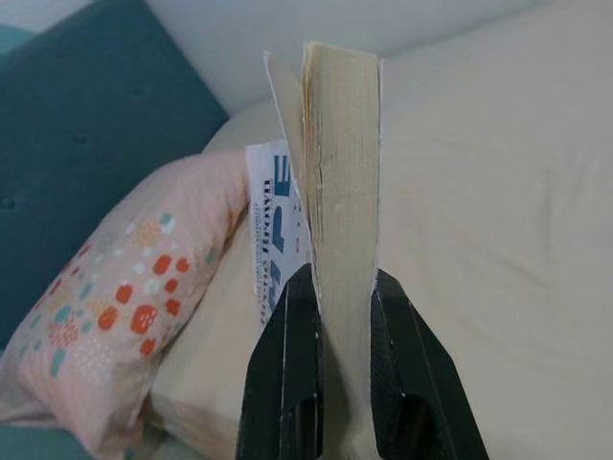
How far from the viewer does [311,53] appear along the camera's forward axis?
9.1cm

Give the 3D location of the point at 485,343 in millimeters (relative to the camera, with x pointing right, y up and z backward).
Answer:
(175, -115, -384)

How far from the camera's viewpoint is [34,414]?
27.96 inches

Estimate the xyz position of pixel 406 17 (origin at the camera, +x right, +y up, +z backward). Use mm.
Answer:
(222, 464, -868)

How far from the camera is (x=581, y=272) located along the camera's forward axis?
0.384 meters

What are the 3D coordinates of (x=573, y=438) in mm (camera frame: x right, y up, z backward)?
(205, -163, -302)

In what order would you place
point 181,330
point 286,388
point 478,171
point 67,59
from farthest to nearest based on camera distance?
point 67,59 > point 181,330 > point 478,171 > point 286,388

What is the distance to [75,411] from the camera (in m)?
0.559

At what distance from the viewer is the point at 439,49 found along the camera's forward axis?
0.845 meters

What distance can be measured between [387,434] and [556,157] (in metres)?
0.536

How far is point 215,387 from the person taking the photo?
1.768 ft

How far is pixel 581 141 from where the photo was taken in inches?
19.44

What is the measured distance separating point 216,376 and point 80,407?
0.662ft

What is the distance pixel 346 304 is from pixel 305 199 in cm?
2.5

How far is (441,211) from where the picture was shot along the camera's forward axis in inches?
20.84

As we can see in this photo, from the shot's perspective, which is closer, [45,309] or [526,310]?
[526,310]

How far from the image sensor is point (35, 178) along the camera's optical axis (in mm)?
833

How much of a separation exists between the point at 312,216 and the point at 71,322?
0.662 meters

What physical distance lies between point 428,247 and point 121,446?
1.742 ft

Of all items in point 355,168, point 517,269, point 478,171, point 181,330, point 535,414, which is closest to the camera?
point 355,168

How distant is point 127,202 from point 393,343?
33.83 inches

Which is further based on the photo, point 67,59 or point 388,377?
point 67,59
